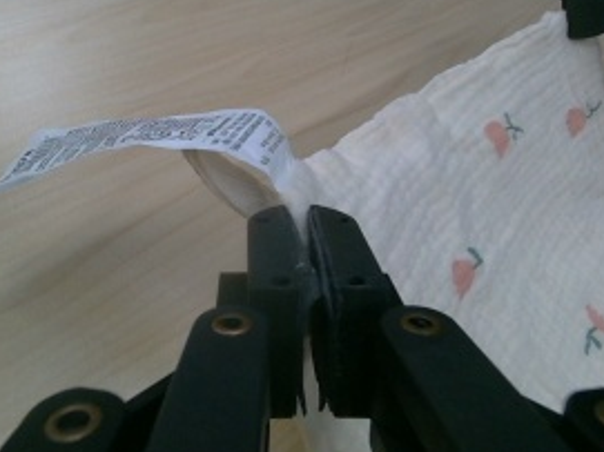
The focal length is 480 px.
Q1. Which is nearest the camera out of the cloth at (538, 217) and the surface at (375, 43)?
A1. cloth at (538, 217)

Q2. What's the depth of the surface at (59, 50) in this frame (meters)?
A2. 0.235

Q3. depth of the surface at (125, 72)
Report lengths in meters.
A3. 0.241

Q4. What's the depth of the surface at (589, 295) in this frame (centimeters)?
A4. 23.6

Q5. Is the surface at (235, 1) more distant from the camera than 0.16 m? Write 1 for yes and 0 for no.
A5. 1

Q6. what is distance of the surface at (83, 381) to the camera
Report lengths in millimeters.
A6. 148

